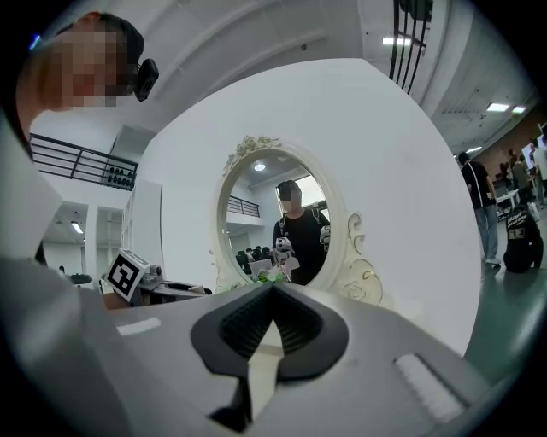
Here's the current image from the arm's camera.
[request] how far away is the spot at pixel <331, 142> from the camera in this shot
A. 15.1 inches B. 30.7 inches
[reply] A
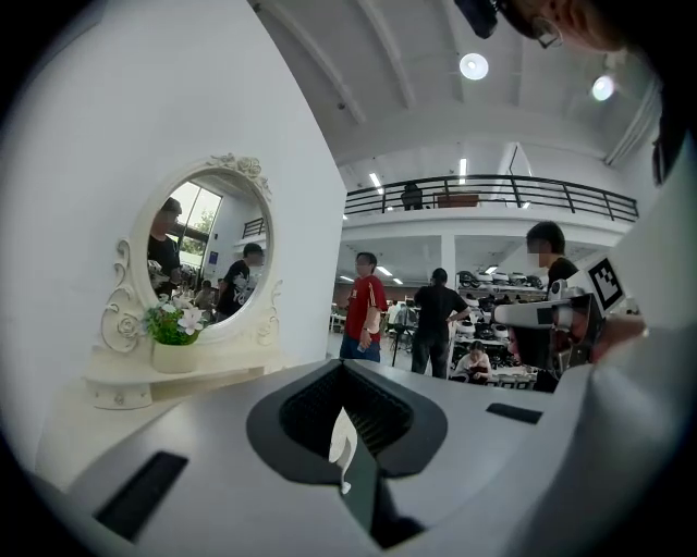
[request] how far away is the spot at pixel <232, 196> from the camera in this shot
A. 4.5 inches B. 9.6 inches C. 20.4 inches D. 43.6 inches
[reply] C
